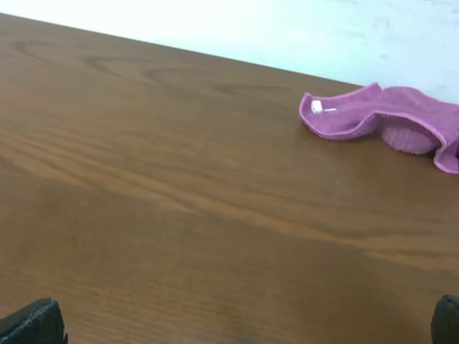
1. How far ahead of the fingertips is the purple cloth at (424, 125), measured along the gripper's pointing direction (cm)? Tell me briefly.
32.1 cm from the fingertips.
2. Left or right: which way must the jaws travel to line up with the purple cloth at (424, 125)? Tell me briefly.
Right, no doubt.
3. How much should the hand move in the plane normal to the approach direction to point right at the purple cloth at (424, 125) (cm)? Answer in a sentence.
Go 19.0 cm to the right and 3.5 cm down.
